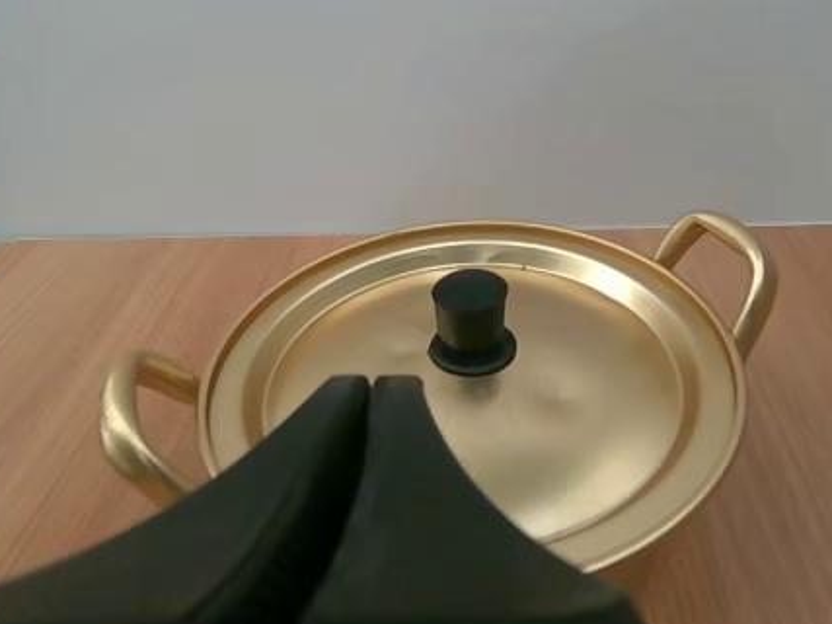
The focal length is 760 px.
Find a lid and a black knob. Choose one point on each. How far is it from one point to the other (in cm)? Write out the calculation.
Lid: at (583, 381), depth ≈ 22.0 cm
Black knob: at (474, 344), depth ≈ 22.3 cm
Difference in the image plane ≈ 3.3 cm
Depth difference = 22.3 - 22.0 = 0.3 cm
Total distance = sqrt(difference in the image plane^2 + depth difference^2) = sqrt(3.3^2 + 0.3^2) = 3.3 cm
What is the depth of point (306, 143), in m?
0.429
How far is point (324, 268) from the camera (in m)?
0.289
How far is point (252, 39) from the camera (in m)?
0.397
